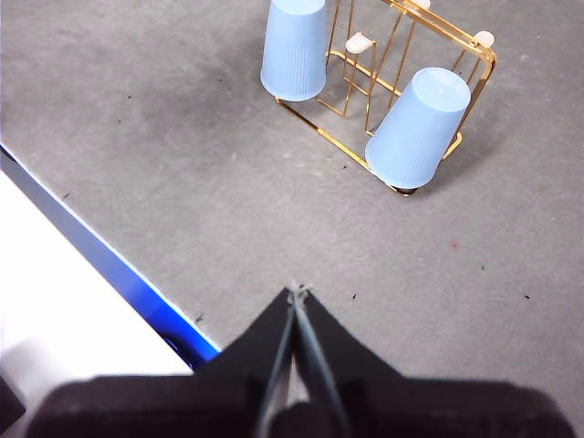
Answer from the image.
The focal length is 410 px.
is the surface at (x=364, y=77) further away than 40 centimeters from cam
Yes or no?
yes

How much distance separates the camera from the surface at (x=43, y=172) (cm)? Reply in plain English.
In this image, the depth of the surface at (x=43, y=172) is roughly 48.4 centimeters.

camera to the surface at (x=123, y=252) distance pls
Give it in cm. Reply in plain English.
From the lens, the surface at (x=123, y=252) is about 44.5 centimeters away.

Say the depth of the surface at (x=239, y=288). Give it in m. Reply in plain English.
The range from the camera to the surface at (x=239, y=288) is 0.435 meters.

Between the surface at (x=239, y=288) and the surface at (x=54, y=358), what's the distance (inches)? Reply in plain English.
Measured point to point, the surface at (x=239, y=288) and the surface at (x=54, y=358) are 7.3 inches apart.

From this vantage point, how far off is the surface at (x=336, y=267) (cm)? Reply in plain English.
The estimated depth of the surface at (x=336, y=267) from the camera is 45.0 centimeters.

